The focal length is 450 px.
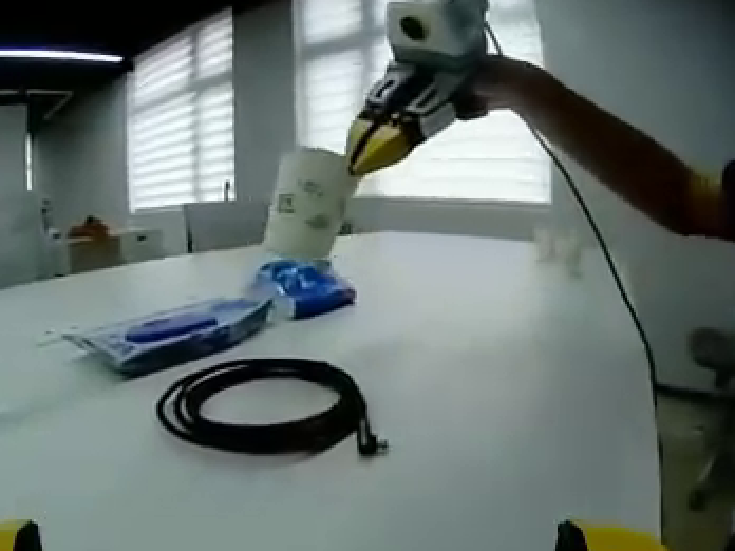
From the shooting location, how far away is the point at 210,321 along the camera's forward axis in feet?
1.45

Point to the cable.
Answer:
[267,408]

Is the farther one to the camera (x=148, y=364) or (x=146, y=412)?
(x=148, y=364)

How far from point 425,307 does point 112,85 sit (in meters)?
5.21

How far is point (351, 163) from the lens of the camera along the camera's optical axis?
33.8 cm

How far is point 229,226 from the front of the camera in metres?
1.90

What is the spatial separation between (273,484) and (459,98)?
13.42 inches

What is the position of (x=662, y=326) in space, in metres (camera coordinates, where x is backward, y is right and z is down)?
(-2.004, 1.588, 0.220)

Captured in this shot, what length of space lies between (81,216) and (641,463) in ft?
20.47

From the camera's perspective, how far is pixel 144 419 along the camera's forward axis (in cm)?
26.4

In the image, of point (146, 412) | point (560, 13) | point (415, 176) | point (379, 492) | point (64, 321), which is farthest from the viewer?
point (415, 176)

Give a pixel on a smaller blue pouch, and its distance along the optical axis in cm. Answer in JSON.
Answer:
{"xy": [305, 286], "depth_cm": 56.2}

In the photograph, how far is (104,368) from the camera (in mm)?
350

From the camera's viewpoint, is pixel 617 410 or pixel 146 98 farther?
pixel 146 98

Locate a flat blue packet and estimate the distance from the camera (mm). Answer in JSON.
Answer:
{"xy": [172, 330], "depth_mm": 402}

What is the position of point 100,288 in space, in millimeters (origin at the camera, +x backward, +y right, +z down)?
(-743, -505, 15)

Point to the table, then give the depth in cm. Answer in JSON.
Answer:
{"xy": [486, 480], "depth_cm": 21.1}

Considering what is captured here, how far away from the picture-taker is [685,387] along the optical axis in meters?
1.95

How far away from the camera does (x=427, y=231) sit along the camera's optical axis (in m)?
2.67

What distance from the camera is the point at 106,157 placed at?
14.605 ft

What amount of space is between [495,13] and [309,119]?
1.47 metres
